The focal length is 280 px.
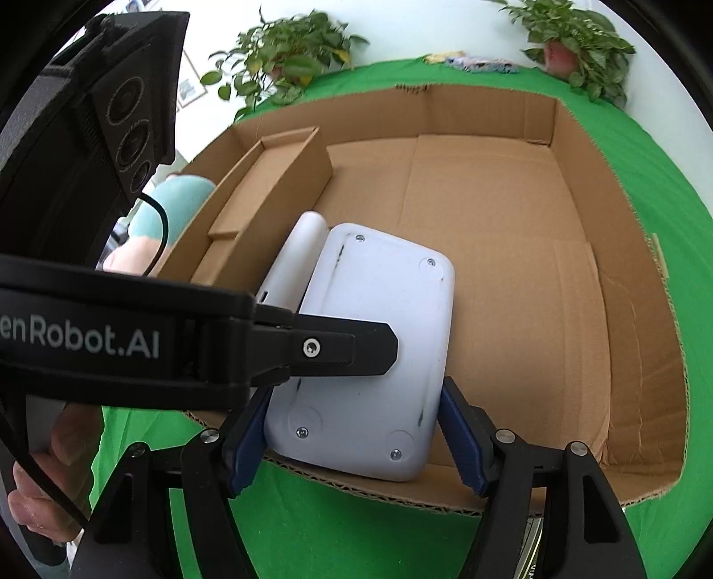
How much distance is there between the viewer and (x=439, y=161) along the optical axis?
0.267 m

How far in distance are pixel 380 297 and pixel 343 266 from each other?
0.077 ft

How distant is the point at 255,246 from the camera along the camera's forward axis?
201 mm

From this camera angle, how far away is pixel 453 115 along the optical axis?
0.270 meters

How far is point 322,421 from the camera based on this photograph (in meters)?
0.100

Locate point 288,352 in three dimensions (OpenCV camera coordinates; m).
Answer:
(-0.019, 0.013, 0.071)

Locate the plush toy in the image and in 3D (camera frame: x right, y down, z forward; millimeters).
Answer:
[178,200], at (-182, -106, 220)

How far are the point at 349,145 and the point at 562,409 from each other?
382 millimetres

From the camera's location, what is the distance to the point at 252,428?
0.084 meters

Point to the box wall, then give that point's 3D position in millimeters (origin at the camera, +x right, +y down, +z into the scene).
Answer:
(231, 178), at (-129, -130, 238)

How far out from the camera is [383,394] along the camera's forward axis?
107 millimetres

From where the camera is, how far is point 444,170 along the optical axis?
10.11 inches

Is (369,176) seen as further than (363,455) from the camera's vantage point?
Yes

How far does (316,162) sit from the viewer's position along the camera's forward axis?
0.263 metres

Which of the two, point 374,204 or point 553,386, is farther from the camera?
point 374,204

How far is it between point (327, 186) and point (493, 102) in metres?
0.238

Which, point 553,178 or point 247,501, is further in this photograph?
point 553,178

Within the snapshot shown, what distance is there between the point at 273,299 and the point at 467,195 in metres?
0.197

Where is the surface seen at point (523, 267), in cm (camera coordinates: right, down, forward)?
(12.7, -2.9, 18.0)
